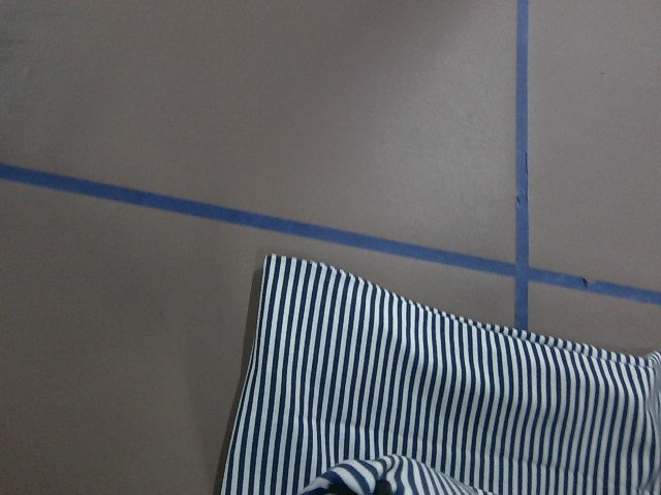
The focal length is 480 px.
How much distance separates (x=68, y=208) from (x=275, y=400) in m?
0.175

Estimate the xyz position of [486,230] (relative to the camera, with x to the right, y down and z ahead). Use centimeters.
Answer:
(11.1, -1.4, 34.1)

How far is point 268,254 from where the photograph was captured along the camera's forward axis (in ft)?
1.023

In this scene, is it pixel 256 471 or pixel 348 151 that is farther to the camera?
pixel 348 151

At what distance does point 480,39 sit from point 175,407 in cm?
35.4

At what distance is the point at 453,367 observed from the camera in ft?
0.996

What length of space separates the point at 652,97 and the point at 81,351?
1.548 ft

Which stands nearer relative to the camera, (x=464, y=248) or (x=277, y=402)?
(x=277, y=402)

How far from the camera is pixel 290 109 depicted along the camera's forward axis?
34.3 centimetres

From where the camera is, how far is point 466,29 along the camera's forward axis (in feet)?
1.274

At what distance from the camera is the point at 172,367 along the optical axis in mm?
283

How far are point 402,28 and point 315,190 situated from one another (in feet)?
0.516

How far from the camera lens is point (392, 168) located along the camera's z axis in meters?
0.343

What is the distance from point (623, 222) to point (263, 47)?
0.300 metres

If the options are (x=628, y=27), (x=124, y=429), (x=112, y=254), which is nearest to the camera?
(x=124, y=429)

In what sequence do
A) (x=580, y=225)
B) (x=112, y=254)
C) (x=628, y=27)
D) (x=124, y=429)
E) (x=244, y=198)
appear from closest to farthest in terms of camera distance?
1. (x=124, y=429)
2. (x=112, y=254)
3. (x=244, y=198)
4. (x=580, y=225)
5. (x=628, y=27)

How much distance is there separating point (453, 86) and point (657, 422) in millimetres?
273

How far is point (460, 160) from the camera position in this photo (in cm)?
35.3

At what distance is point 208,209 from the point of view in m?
0.314

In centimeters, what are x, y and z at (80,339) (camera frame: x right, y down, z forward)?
(-14.6, 5.2, 27.9)

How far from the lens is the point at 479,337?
31.3cm

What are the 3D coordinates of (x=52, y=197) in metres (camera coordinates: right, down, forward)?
(-0.174, -0.033, 0.300)

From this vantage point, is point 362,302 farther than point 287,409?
Yes
